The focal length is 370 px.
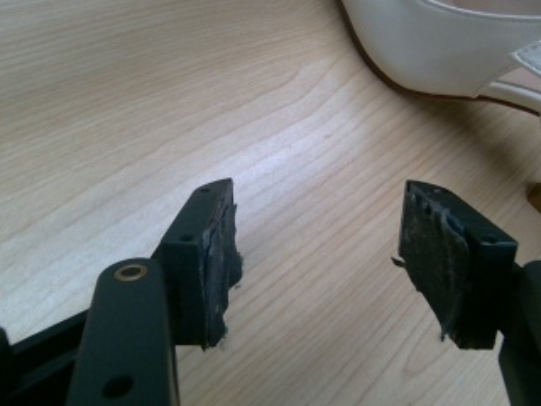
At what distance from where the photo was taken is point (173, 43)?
0.16 metres

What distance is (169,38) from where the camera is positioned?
6.43 inches

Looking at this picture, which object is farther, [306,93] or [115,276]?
[306,93]

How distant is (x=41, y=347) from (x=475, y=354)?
0.508 ft

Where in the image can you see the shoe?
[465, 43]

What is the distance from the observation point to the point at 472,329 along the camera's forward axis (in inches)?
3.04

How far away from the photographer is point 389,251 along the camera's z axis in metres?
0.15

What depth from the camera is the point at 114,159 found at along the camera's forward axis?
0.452 ft

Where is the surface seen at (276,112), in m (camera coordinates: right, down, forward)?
(0.003, -0.040, 0.164)

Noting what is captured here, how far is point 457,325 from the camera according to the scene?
0.08 m

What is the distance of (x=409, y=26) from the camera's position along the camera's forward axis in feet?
0.53

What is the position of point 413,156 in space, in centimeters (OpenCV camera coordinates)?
(7.0, -2.3, 17.6)

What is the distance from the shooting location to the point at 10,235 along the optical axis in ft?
0.40

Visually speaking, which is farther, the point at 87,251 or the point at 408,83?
the point at 408,83

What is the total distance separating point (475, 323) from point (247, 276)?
7.9 cm

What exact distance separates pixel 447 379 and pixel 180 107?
0.15 metres

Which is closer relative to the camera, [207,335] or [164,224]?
[207,335]

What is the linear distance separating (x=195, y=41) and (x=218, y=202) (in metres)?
0.11
